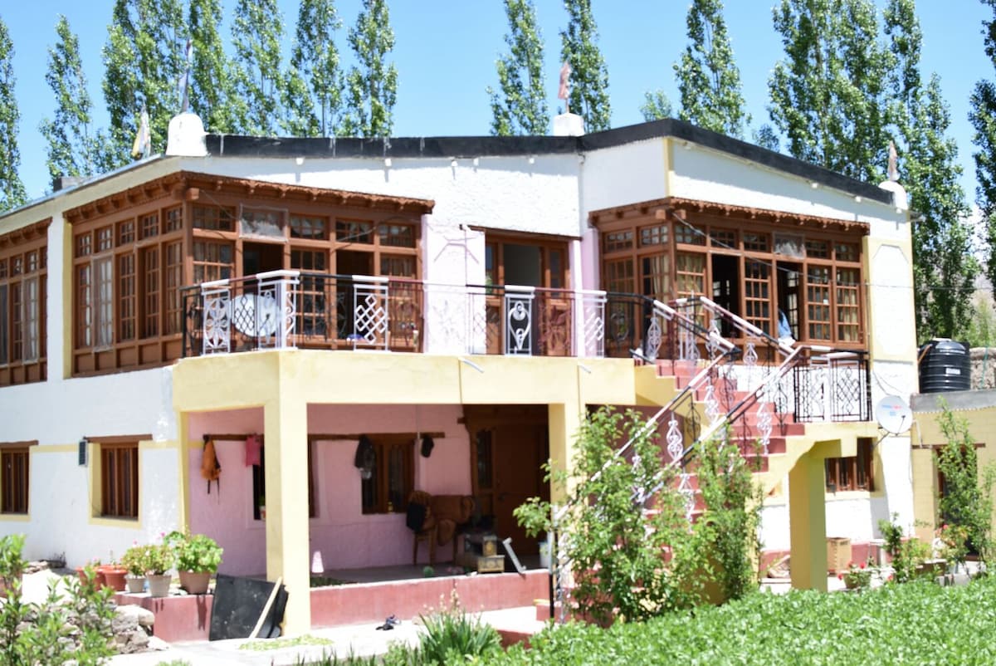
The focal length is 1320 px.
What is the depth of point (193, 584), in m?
15.828
